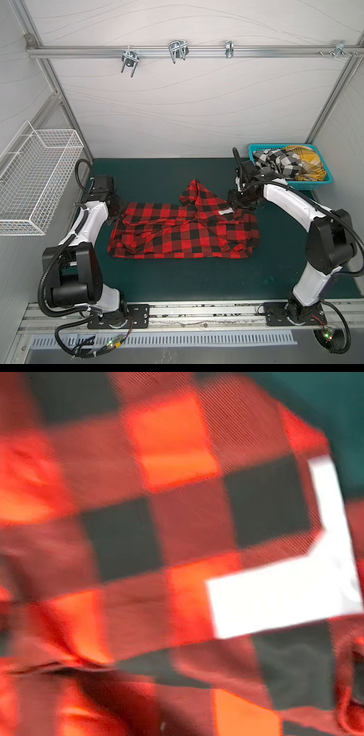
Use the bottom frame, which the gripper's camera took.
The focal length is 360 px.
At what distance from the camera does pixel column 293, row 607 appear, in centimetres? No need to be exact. 17
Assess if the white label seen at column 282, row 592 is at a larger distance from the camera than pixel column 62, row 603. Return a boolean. False
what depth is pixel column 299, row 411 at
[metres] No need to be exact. 0.18
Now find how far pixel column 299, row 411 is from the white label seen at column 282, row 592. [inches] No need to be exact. 3
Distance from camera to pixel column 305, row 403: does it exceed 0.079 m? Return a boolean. True
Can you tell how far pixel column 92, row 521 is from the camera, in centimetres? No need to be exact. 22
